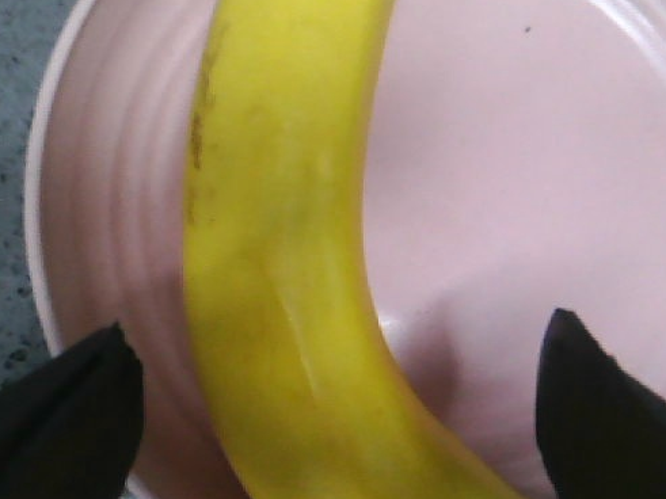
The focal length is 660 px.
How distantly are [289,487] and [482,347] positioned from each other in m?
0.074

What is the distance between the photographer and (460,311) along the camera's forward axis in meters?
0.171

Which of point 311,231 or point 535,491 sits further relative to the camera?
point 535,491

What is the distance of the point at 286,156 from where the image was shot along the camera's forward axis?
111mm

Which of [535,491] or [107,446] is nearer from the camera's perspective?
[107,446]

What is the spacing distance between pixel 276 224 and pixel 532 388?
94 millimetres

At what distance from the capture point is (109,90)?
0.147 metres

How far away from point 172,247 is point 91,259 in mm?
21

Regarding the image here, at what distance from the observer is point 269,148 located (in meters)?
0.111

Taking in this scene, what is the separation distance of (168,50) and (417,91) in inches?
2.54

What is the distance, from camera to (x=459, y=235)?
174 mm

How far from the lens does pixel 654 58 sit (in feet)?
0.614

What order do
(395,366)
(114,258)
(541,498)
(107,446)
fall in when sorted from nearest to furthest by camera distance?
(107,446) < (395,366) < (114,258) < (541,498)

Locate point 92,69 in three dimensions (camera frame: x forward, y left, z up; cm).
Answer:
(14.4, 5.1, 3.8)

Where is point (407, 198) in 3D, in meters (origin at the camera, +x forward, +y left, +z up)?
(0.174, -0.020, 0.013)

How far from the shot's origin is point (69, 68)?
141mm

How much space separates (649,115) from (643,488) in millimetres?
132

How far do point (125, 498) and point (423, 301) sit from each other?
0.085m

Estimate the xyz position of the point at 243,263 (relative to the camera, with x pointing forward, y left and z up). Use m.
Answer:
(0.112, 0.015, -0.002)

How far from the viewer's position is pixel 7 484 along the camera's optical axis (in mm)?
74

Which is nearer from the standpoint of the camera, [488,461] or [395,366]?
[395,366]

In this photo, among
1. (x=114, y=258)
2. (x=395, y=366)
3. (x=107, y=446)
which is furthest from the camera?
(x=114, y=258)

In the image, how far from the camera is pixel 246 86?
0.112 m
